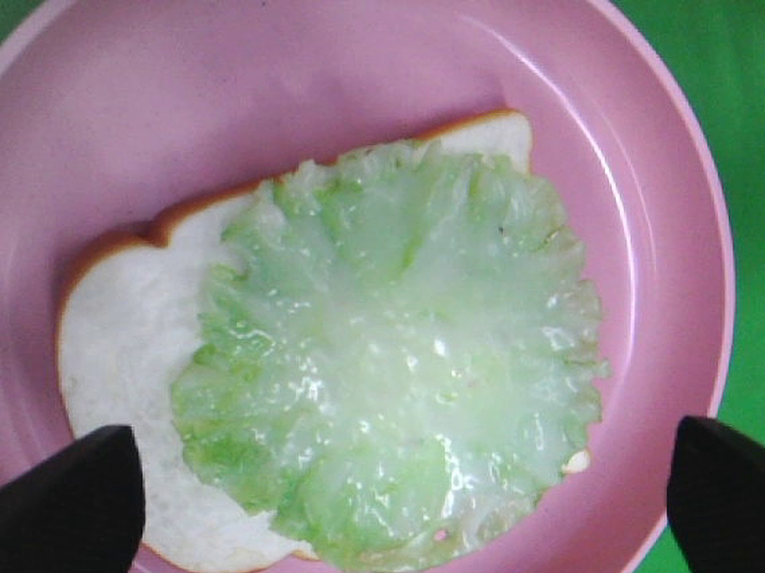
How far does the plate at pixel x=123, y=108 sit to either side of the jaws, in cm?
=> 6.7 cm left
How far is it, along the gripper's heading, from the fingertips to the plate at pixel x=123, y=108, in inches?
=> about 2.5 in
